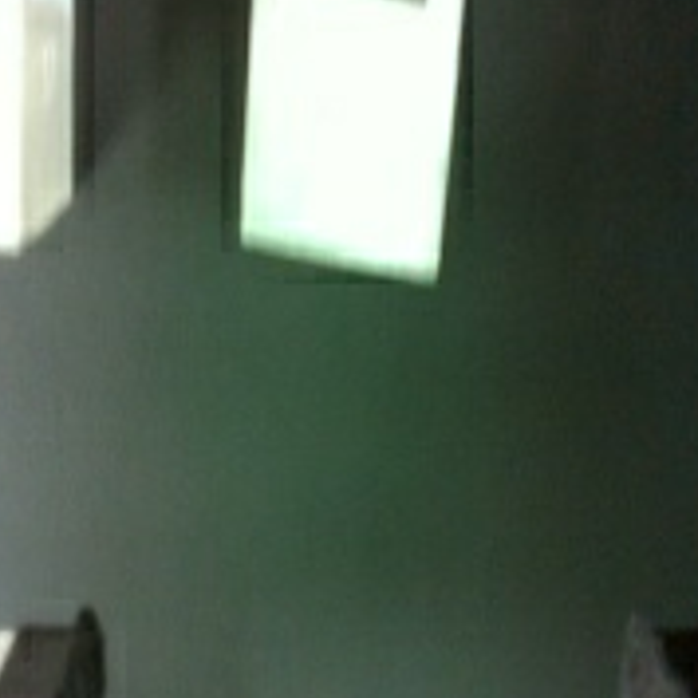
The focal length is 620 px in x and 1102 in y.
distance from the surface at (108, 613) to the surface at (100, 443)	2.1 centimeters
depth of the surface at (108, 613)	12.8 centimeters
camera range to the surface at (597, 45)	13.1 centimeters
